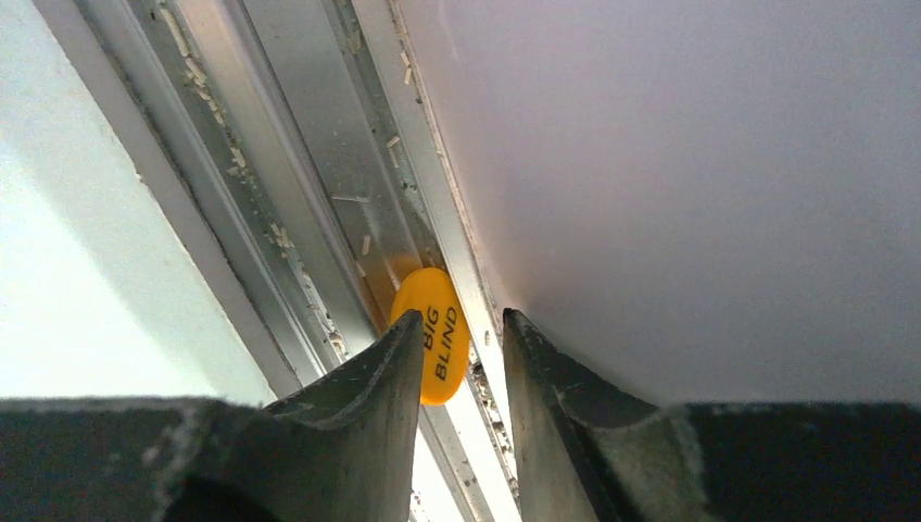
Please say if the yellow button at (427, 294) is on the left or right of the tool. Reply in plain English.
In the photo, the yellow button at (427, 294) is found to the left of the gripper.
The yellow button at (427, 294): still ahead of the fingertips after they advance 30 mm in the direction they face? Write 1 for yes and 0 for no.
0
